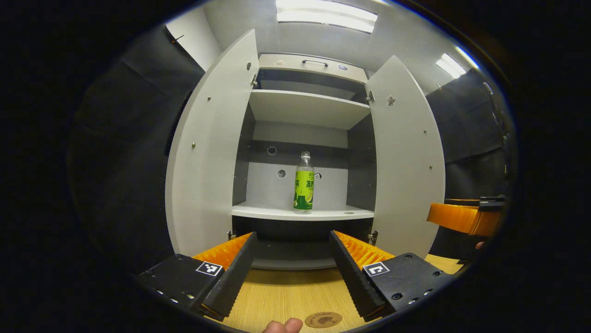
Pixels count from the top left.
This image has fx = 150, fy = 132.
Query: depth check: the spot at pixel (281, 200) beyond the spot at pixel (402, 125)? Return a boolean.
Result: true
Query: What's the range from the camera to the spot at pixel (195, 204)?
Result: 0.178 metres
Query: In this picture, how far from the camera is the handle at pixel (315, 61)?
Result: 0.478 metres
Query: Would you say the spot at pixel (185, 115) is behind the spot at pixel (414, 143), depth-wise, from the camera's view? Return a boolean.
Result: false
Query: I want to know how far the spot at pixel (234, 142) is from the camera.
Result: 0.350 metres
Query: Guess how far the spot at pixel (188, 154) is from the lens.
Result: 0.158 metres
